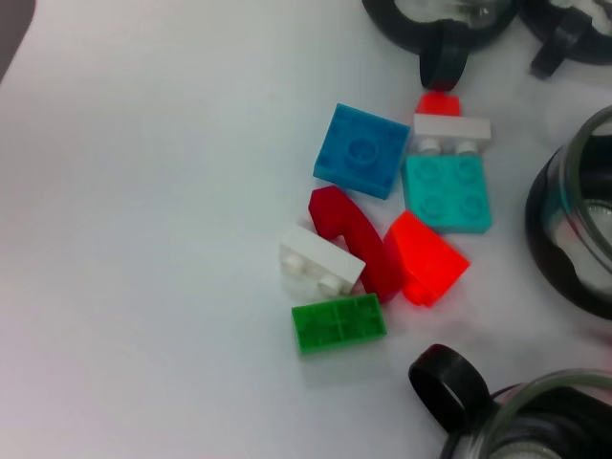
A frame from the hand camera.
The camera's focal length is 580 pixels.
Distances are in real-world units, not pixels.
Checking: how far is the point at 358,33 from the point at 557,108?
97 mm.

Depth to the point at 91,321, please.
209 mm.

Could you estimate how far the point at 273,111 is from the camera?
252 mm.

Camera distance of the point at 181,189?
233 mm.

